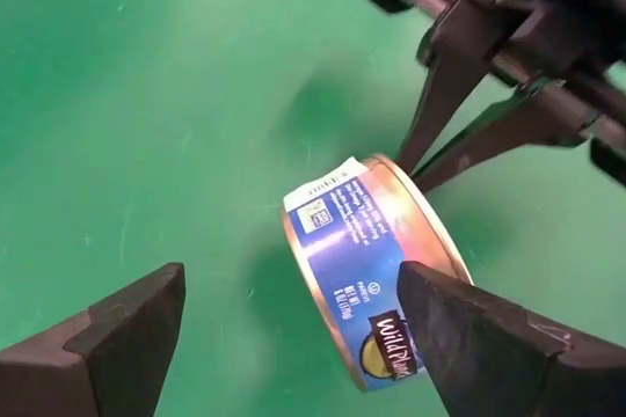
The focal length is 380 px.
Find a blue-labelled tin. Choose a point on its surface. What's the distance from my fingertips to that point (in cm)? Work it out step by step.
Where the fingertips would meet: at (294, 277), depth ≈ 11.0 cm
Blue-labelled tin: at (372, 278), depth ≈ 11.3 cm
Forward = object depth - fingertip depth = 11.3 - 11.0 = 0.3 cm
Right of the fingertips ≈ 2.4 cm
Down from the fingertips ≈ 0.1 cm
Total distance = √(forward² + right² + down²) = √(0.3² + 2.4² + 0.1²) = 2.4 cm
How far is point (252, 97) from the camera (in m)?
0.223
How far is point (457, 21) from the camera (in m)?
0.149
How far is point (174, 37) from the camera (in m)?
0.229
